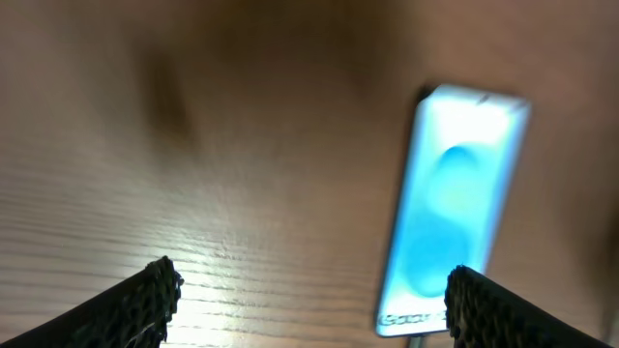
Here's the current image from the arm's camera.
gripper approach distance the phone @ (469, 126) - 10.7 centimeters
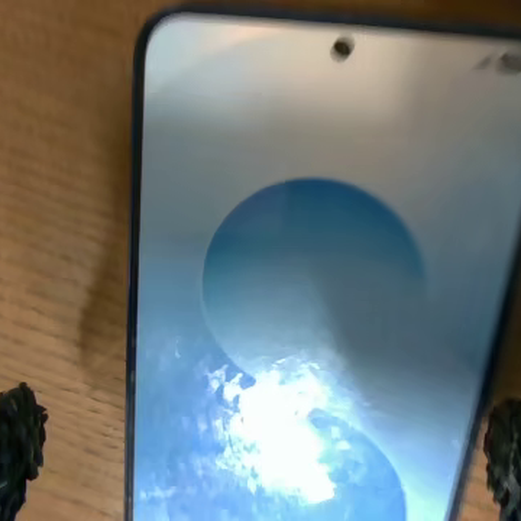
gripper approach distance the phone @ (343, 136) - 2.1 centimeters
